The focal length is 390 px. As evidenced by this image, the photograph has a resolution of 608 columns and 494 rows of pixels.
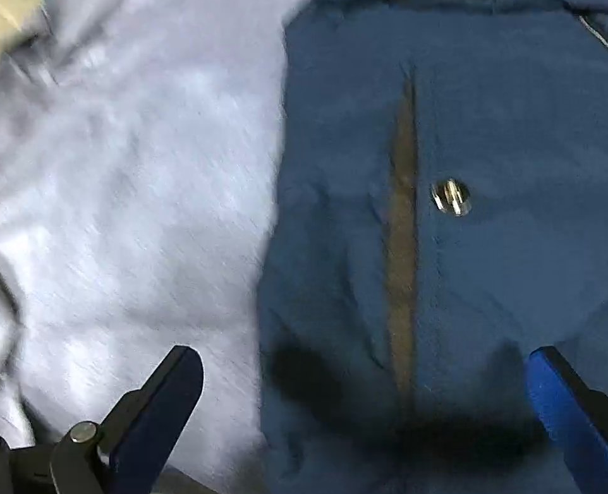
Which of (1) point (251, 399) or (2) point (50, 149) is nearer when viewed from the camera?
(1) point (251, 399)

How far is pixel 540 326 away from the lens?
110 millimetres

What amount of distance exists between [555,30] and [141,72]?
33.5cm

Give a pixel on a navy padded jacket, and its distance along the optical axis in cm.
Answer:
(539, 198), 13.3 cm

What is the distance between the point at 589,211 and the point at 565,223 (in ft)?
0.047

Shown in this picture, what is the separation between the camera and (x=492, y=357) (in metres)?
0.111

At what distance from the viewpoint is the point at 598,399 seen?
6.6cm

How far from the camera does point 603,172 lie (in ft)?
0.432

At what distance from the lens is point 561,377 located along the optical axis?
7.7 centimetres

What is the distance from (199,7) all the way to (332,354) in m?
0.401

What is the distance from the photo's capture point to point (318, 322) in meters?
0.134

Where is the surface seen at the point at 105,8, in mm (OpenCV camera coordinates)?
(-301, -335, 429)

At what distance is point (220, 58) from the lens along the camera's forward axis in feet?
0.865

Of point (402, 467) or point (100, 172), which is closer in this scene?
point (402, 467)

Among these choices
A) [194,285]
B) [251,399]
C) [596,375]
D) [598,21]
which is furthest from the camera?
[598,21]

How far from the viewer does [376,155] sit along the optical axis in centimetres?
15.8

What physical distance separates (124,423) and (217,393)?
0.251 feet

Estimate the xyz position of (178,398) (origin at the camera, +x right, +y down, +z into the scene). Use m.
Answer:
(-0.036, 0.041, 0.098)

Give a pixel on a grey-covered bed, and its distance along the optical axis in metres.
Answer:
[108, 184], 0.219 metres
